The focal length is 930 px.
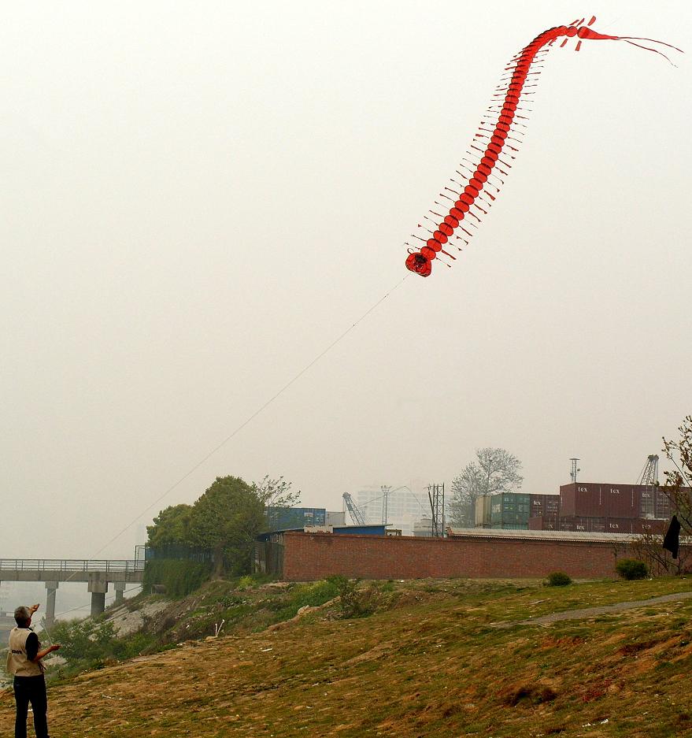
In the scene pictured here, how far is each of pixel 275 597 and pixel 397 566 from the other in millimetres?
9525

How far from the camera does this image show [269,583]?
183 feet

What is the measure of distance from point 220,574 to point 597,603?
170ft

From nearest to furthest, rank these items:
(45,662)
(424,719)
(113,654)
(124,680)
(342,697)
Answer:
(424,719) → (342,697) → (124,680) → (113,654) → (45,662)

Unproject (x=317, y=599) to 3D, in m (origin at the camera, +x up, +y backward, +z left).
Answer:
(-11.29, -45.66, 1.39)

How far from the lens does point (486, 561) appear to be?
184ft

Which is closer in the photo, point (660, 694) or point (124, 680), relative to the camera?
point (660, 694)

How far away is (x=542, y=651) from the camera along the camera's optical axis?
19188mm

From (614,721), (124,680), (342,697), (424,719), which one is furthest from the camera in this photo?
(124,680)

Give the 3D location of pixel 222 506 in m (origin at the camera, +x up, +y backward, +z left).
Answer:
(-11.24, -76.06, 10.08)

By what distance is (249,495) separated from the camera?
255 ft

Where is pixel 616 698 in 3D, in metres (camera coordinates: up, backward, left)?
(-5.07, -14.38, -4.18)

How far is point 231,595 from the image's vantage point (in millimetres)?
55125

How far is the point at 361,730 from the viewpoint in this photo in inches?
653

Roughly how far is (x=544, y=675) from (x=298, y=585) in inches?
1438

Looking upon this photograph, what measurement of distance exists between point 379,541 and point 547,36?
3832 cm

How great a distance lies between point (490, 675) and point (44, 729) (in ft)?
27.7

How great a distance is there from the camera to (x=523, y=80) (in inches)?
909

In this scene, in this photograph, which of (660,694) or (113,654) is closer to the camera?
(660,694)

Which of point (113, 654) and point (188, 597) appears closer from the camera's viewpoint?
point (113, 654)

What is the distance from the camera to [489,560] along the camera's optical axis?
56.1 metres

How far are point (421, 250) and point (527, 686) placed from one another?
11.4 metres

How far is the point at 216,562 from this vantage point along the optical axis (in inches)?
2953
